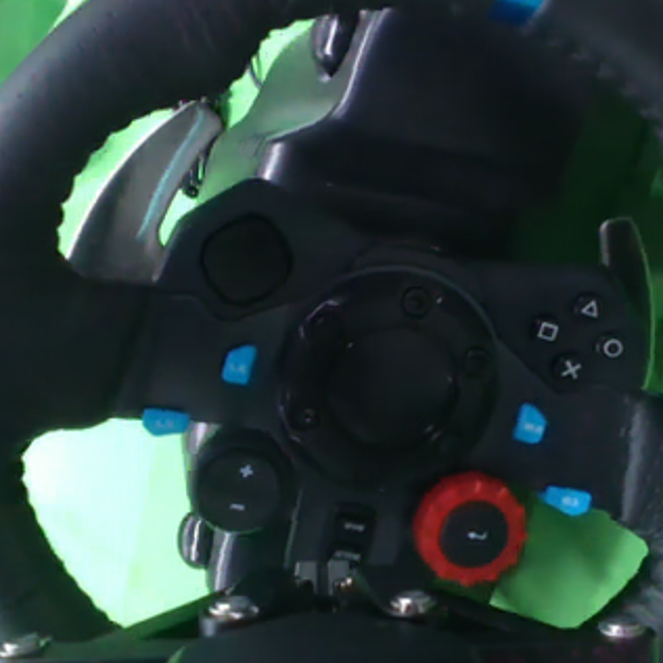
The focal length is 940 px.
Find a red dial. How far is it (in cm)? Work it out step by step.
Location: (469, 528)
Edge pixels: (435, 488), (505, 569)
Apparent span = sqrt((505 - 435)^2 + (569 - 488)^2) = 107 px
Real span ≈ 3.5 cm
Distance from the camera = focal length * real span / apparent span = 940 * 3.5 / 107 = 30.7 cm
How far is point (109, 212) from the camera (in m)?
0.30
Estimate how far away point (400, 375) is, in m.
0.29
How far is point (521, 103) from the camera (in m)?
0.33
